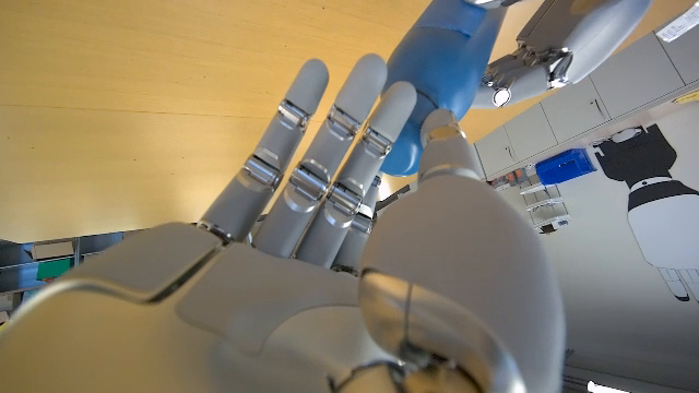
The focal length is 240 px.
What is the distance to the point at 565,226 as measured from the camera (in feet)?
10.253

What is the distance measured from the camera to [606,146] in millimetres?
2648

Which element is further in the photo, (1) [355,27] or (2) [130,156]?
(2) [130,156]

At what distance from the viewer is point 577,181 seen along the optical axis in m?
2.926

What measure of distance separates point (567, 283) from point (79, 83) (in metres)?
4.608

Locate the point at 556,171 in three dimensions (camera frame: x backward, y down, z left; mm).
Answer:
(-2851, -332, -2480)

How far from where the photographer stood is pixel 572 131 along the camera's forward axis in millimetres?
2474

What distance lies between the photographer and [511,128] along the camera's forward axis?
2962mm

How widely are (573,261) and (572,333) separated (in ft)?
3.204

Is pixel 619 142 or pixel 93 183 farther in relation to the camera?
pixel 619 142

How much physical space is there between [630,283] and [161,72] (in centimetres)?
435.2

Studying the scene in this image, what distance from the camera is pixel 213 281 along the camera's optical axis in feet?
0.204

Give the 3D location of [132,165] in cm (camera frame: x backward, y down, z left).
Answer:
(-70.8, -10.0, 62.1)

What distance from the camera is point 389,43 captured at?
0.545 meters

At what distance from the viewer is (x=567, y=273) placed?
320.7 cm

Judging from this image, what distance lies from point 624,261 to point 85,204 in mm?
4513

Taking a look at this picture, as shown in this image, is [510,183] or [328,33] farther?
[510,183]

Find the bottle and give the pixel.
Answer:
(443, 55)
